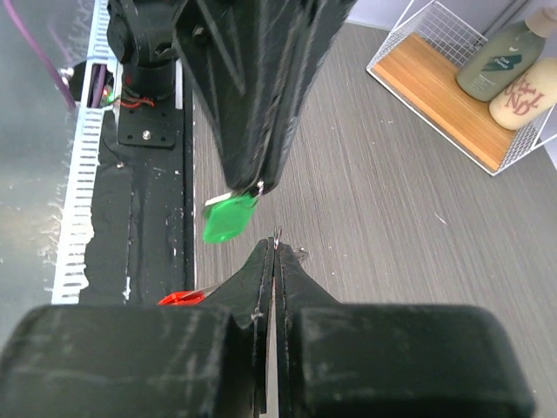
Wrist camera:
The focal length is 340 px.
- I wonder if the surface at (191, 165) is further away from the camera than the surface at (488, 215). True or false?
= False.
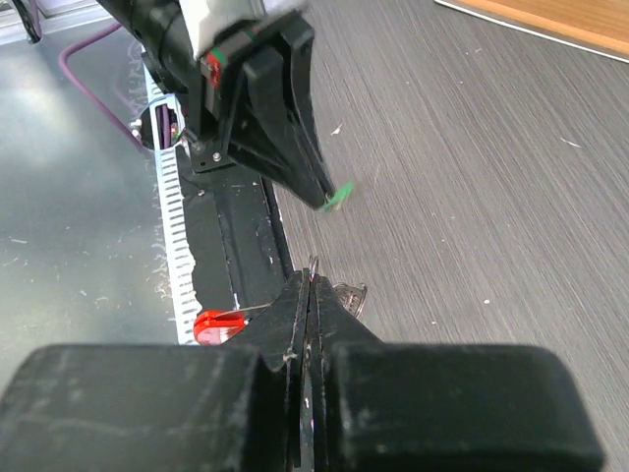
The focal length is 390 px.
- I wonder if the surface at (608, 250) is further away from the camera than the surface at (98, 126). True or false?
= False.
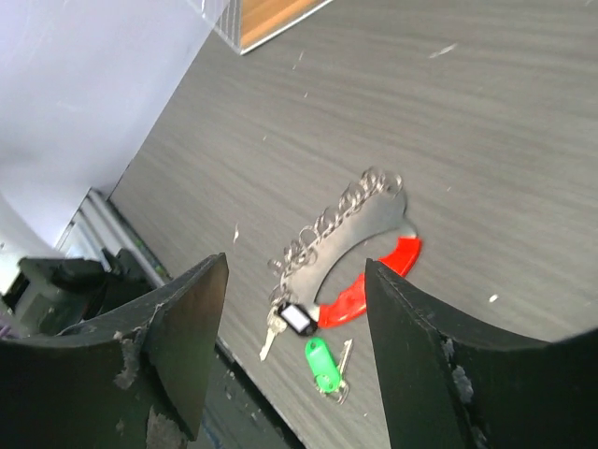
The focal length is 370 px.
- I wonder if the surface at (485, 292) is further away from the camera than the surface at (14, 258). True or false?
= False.
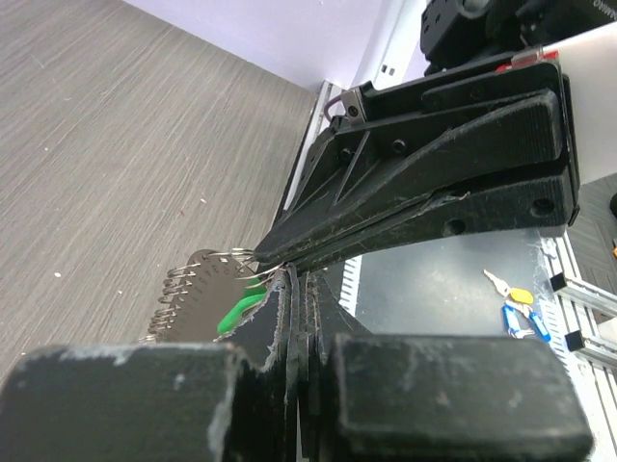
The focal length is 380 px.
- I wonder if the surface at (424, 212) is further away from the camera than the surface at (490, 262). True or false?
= False.
